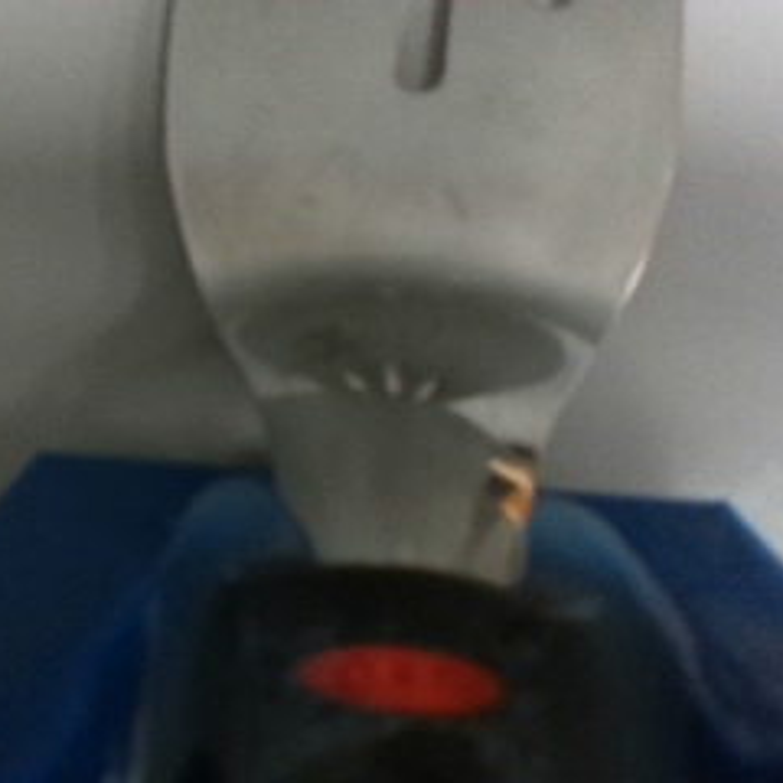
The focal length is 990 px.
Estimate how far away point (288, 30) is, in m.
0.082
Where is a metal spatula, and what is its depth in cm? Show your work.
Position in the image: (422, 187)
Edges: (203, 291), (628, 291)
Size in pixels = 628 − 203 = 425 px
Physical size ≈ 3.4 cm
Distance from the camera = focal length × physical size / size in pixels = 990 × 3.4 / 425 = 7.9 cm
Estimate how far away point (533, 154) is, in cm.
8.0
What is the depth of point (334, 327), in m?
0.078
